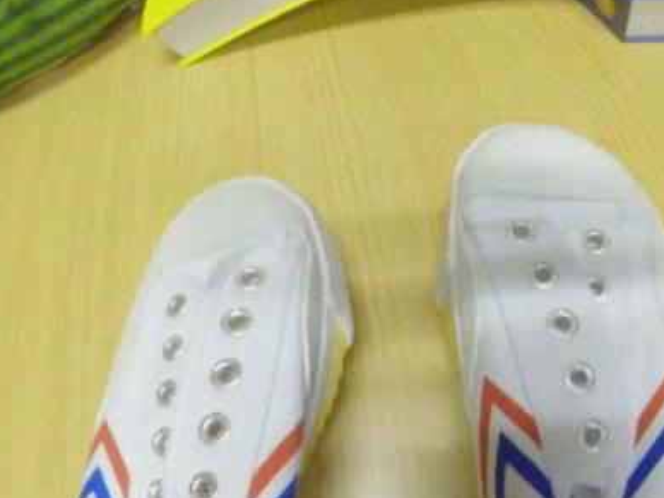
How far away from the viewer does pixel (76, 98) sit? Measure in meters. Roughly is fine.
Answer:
0.34 meters or so.
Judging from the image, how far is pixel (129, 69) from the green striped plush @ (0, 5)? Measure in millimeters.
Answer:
It comes to 109 millimeters.
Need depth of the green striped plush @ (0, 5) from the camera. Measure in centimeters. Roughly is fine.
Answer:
About 28 centimeters.
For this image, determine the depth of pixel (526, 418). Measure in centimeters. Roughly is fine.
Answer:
Pixel (526, 418) sits about 14 centimeters away.
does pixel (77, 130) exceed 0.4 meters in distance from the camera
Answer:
No
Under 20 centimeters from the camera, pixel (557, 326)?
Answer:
Yes
